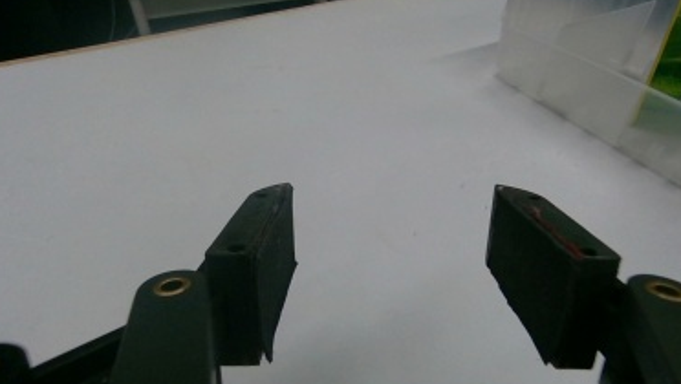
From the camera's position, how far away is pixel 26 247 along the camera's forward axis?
8.43 inches

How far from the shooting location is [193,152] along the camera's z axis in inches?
10.79

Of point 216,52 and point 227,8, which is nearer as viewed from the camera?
point 216,52

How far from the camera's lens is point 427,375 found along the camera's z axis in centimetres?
16.9

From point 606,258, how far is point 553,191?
0.686ft

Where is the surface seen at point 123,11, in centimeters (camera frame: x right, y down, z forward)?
(-80.2, -66.8, 148.8)

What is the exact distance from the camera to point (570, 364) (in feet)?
0.24

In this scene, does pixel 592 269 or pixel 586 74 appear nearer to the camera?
pixel 592 269

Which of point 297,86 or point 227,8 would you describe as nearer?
point 297,86

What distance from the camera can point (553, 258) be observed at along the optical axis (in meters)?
0.07

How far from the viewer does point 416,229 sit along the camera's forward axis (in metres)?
0.23

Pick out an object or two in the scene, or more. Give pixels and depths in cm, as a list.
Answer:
- tub (606, 90): 27.2 cm

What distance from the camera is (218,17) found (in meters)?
1.58

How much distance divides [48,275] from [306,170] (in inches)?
5.85

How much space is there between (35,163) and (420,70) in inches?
12.04

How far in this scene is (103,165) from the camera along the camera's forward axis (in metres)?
0.26

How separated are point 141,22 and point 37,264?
58.49 inches

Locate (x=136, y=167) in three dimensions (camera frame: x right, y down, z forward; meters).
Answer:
(-0.133, -0.016, 0.263)
